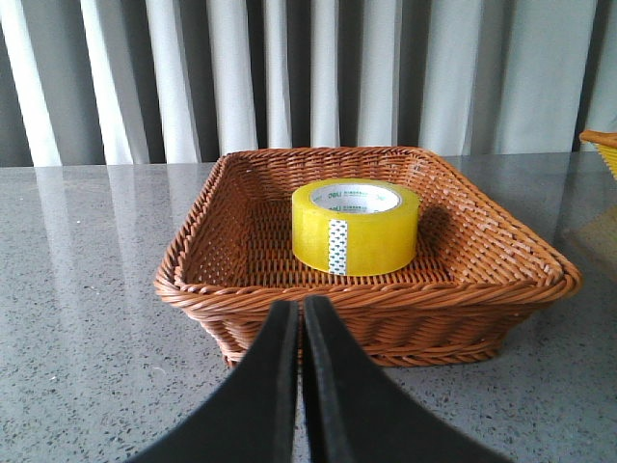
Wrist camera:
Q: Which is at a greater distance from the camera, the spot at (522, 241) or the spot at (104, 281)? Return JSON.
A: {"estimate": "spot at (104, 281)"}
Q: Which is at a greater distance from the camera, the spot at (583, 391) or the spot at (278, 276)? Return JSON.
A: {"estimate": "spot at (278, 276)"}
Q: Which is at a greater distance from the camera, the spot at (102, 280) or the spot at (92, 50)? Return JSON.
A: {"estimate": "spot at (92, 50)"}
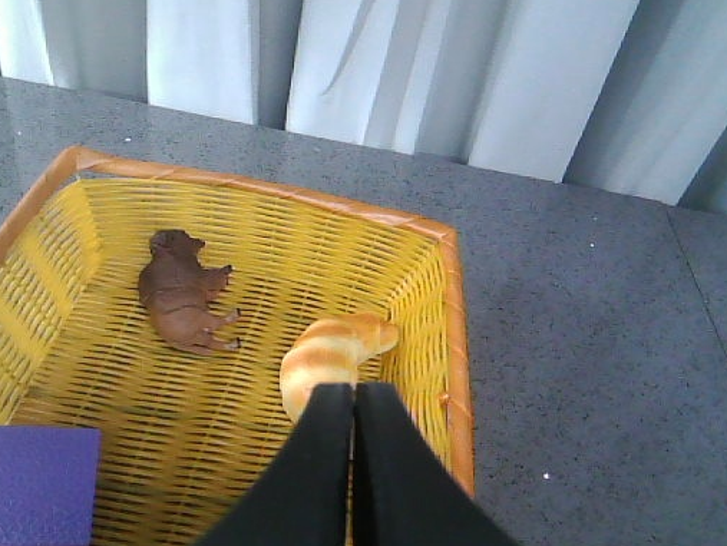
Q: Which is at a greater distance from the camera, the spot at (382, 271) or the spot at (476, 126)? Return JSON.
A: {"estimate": "spot at (476, 126)"}
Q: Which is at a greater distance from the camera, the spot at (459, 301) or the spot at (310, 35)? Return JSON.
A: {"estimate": "spot at (310, 35)"}
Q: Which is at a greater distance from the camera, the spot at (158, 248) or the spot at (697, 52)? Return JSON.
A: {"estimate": "spot at (697, 52)"}
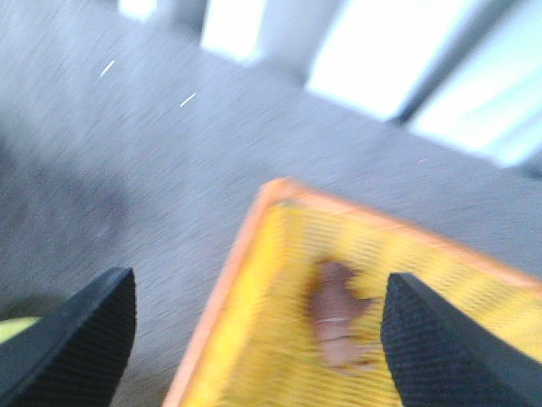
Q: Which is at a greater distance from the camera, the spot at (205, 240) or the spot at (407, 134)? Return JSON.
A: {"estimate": "spot at (407, 134)"}
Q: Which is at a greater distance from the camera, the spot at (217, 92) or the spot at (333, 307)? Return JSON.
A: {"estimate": "spot at (217, 92)"}
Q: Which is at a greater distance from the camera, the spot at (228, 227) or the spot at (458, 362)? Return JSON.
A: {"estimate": "spot at (228, 227)"}
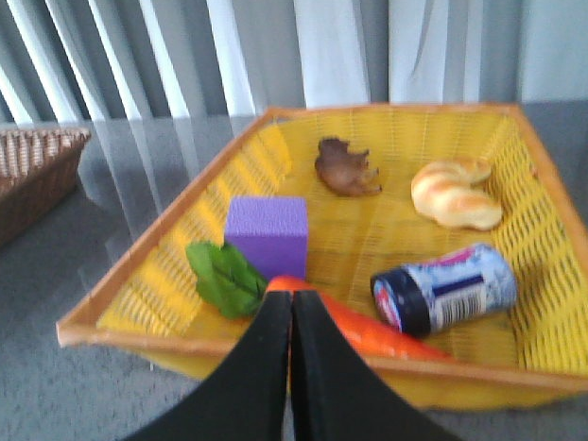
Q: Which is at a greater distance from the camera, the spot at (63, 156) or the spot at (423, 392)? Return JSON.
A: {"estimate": "spot at (63, 156)"}
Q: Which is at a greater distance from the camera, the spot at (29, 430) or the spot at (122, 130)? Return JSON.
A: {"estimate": "spot at (122, 130)"}
